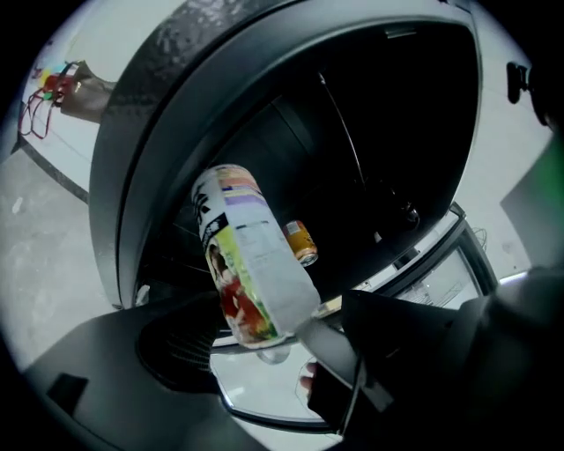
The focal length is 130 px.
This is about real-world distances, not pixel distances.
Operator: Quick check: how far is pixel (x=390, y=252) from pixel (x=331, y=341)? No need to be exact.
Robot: 25 centimeters
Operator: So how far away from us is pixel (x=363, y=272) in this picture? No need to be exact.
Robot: 25 centimeters
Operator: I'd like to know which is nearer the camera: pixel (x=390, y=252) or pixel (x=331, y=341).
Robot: Pixel (x=331, y=341)
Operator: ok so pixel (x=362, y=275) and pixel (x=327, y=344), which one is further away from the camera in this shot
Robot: Pixel (x=362, y=275)
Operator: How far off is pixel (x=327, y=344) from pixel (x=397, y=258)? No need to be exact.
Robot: 25 centimeters
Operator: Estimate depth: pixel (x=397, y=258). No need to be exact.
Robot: 22 centimeters
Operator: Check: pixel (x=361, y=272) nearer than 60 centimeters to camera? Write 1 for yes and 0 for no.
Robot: 1
